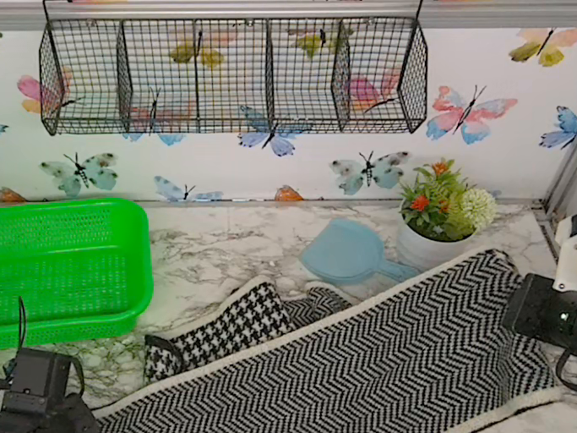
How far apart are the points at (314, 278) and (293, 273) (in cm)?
4.0
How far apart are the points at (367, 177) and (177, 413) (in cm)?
61.0
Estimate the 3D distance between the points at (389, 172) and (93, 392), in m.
0.687
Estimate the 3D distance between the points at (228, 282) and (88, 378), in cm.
29.4
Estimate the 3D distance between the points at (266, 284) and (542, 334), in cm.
45.4
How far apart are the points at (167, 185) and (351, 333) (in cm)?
50.6
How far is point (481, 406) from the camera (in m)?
0.807
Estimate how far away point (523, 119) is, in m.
1.123
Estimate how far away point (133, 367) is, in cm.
100.8
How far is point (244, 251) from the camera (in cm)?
116.5
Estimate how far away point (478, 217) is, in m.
1.006
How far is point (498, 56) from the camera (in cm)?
103.8
